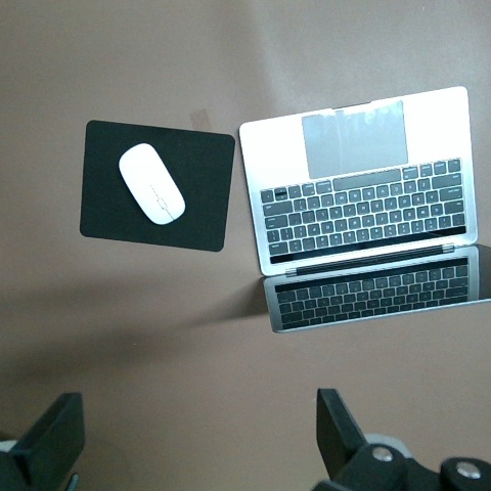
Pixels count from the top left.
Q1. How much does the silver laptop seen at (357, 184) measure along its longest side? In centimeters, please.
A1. about 30.0 centimeters

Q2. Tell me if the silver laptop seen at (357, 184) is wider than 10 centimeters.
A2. yes

